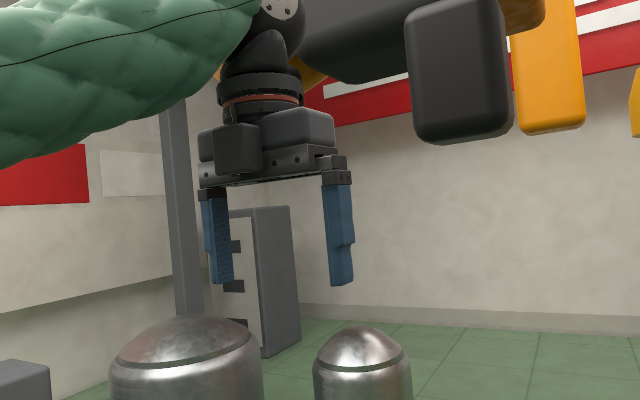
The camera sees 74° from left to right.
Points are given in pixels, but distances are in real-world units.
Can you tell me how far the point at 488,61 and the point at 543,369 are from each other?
13.632ft

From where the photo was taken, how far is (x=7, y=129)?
0.228m

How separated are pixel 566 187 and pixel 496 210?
2.643 feet

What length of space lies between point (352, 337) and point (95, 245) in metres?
3.080

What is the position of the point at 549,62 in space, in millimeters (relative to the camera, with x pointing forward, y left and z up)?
(2064, -1120, 671)

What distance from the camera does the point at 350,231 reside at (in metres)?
0.314

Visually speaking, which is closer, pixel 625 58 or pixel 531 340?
pixel 625 58

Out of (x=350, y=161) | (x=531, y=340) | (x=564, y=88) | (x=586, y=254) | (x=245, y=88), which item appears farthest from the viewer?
(x=350, y=161)

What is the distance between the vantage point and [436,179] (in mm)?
5666

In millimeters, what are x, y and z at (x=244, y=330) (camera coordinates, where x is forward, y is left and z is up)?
(2690, 480, -830)

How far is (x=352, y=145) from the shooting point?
6293 mm

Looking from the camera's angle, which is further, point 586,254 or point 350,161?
point 350,161

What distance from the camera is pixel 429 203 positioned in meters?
5.726

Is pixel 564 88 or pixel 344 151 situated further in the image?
pixel 344 151

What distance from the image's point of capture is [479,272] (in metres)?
5.422

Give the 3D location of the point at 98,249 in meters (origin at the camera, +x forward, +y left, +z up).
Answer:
(4.318, 2.261, -0.505)

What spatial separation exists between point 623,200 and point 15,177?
6.068 m

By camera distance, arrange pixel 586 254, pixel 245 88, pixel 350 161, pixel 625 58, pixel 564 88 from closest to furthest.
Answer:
pixel 245 88 < pixel 564 88 < pixel 625 58 < pixel 586 254 < pixel 350 161

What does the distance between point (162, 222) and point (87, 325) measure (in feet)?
4.352

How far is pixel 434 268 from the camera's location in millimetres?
5720

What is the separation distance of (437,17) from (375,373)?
221.1 centimetres

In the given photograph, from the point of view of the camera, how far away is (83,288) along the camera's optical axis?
4.153 m

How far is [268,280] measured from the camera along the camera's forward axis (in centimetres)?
481.9
